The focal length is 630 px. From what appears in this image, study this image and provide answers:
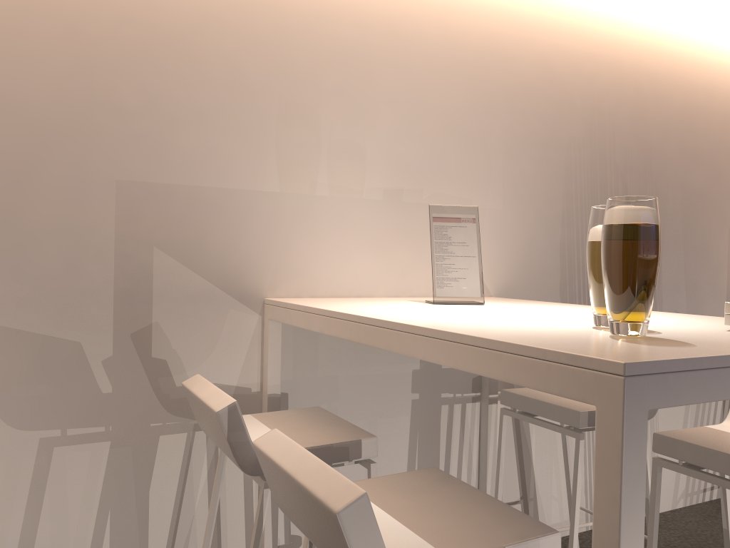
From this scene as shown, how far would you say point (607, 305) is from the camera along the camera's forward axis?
120 cm

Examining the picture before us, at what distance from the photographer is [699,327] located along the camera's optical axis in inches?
55.7

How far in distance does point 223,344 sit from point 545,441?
5.03 feet

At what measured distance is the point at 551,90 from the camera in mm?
2770

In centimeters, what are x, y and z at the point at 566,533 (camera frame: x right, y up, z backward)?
(92, -118, -288)

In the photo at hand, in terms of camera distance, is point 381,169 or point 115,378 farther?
point 381,169

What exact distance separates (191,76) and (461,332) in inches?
53.5

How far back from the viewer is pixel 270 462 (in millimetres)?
1170

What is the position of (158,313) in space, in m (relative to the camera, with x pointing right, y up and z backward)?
(-0.66, -0.13, -2.02)

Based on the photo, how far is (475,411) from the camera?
262 cm

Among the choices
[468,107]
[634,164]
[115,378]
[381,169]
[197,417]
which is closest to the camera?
[197,417]

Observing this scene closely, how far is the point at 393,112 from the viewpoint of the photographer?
2401mm

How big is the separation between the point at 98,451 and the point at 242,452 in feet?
2.21

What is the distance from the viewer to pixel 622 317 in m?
1.17

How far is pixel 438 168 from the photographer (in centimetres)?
250

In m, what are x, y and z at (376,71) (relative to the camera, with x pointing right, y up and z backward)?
(0.04, 0.76, -2.36)

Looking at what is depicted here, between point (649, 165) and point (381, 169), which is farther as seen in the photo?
point (649, 165)

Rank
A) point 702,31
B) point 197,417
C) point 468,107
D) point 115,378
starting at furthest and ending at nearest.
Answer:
point 702,31, point 468,107, point 115,378, point 197,417

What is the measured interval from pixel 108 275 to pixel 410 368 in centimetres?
116

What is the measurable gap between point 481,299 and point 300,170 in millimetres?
774

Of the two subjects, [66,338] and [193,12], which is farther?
[193,12]

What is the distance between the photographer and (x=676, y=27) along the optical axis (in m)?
3.14

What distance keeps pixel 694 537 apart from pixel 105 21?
10.4 feet
